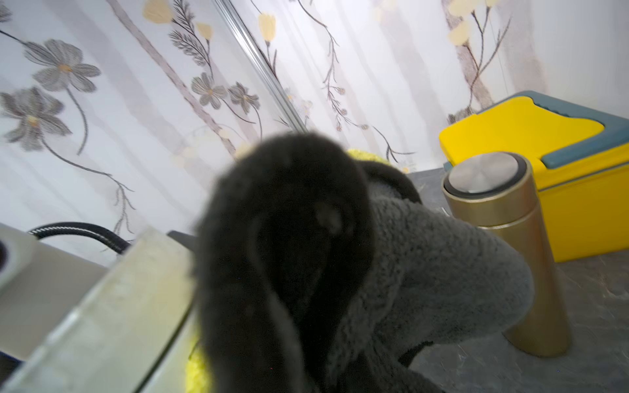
Distance of the spot at pixel (x=426, y=152) from camera < 60 inches? Return JSON.
Answer: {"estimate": true}
How far into the scene is the spot at pixel (x=459, y=173), counting from the camera, in inches? Return JSON.
Answer: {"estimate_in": 7.9}
Okay, how far behind the spot at pixel (x=580, y=204) does the spot at pixel (x=385, y=26) sit, in inches? Return JSON.
Answer: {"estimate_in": 10.9}
How far from the camera would you say the spot at pixel (x=475, y=56) is, in inches? Return JSON.
Answer: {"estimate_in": 18.4}
